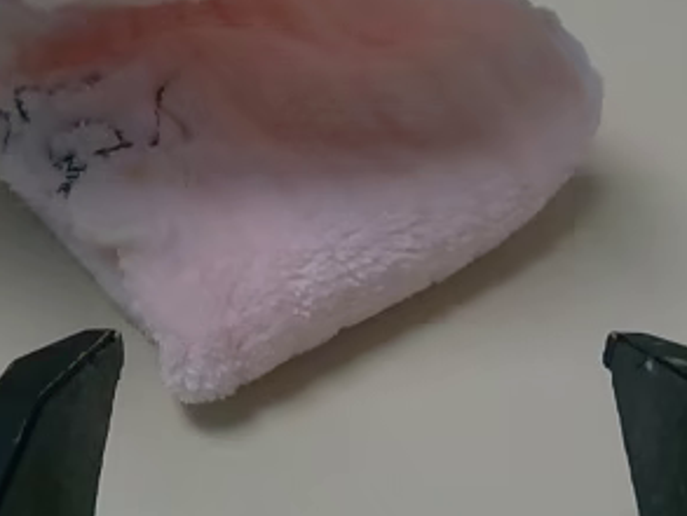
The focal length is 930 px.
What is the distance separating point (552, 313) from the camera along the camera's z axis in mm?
208

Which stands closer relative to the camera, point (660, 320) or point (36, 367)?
point (36, 367)

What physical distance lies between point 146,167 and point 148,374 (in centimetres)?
4.9

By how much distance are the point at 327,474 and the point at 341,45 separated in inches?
4.55

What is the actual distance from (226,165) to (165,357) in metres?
0.05

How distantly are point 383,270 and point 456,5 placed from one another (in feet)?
0.27

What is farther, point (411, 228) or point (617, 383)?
point (411, 228)

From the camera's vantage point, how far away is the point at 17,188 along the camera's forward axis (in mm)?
213

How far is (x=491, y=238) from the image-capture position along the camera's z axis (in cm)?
21.4

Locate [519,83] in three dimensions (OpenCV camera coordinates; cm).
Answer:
(4.3, -4.2, 23.1)

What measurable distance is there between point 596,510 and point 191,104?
0.415 ft

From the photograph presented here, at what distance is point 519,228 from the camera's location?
0.23 meters

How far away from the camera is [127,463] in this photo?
0.17 metres

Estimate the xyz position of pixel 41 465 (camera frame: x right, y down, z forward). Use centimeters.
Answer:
(-3.2, 2.2, 9.4)

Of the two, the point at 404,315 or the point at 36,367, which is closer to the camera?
the point at 36,367

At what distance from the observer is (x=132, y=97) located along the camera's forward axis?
0.723ft

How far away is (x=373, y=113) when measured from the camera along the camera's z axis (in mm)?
225

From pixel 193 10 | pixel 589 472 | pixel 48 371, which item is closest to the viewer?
pixel 48 371

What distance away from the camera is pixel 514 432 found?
0.18 metres

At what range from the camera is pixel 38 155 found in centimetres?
21.2

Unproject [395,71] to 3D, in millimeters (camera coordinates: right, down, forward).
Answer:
(13, -46, 232)

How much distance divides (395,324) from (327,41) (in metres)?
0.08

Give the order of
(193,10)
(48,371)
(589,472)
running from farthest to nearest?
1. (193,10)
2. (589,472)
3. (48,371)
